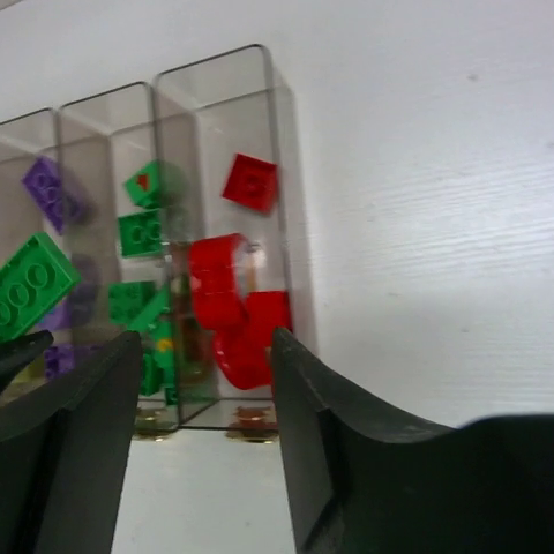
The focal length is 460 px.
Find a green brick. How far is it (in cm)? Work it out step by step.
Location: (151, 381)
Edges: (150, 395), (154, 360)
Size in the image = sqrt((154 - 150)**2 + (395 - 360)**2) = 35 px
Physical size ~ 2.6 cm
Depth = focal length * physical size / size in the image = 460 * 2.6 / 35 = 34.2 cm
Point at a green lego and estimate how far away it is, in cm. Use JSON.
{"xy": [38, 276], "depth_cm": 23.2}
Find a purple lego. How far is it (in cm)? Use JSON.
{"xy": [43, 184], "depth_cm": 37.9}
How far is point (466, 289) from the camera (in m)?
0.276
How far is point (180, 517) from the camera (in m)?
0.354
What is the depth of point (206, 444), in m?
0.345
